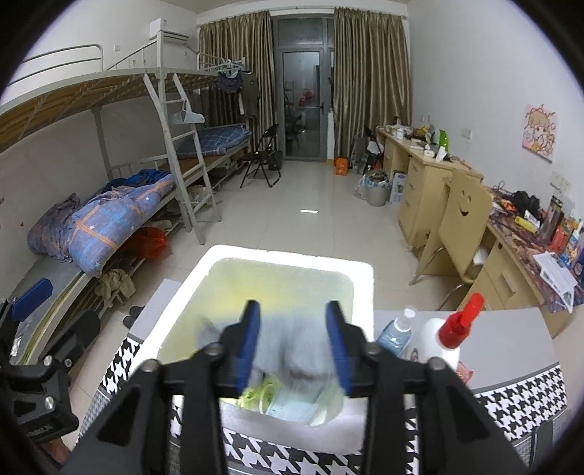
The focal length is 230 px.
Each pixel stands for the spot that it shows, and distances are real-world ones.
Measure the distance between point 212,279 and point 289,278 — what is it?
0.261 ft

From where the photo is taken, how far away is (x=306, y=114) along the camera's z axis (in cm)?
309.9

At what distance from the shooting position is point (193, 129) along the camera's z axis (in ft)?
4.986

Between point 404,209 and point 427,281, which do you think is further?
point 404,209

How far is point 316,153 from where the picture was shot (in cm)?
345.7

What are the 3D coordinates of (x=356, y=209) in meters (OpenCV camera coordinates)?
(0.646, -0.396, 2.188)

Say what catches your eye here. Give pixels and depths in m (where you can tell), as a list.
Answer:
- houndstooth tabletop (510,398)
- grey soft cloth (292,347)
- small clear bottle (395,329)
- red trigger (448,340): 0.143 m
- white foam box (292,256): 0.226 m
- yellow-green packet (259,395)

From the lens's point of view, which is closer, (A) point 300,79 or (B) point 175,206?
(B) point 175,206

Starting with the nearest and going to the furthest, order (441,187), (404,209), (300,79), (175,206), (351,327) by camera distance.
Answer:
(351,327), (441,187), (404,209), (175,206), (300,79)

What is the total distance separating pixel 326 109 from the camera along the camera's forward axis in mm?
2976

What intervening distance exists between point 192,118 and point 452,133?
236.4 centimetres

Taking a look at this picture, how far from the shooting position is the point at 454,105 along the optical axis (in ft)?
4.548

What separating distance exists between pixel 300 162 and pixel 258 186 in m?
1.164

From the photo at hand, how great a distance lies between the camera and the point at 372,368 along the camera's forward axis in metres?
0.072

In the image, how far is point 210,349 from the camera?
0.078 meters

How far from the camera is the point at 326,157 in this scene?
3.418m

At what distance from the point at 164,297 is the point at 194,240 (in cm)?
156.5

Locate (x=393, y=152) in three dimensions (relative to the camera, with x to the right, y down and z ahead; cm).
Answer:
(105.9, -100.5, 201.8)
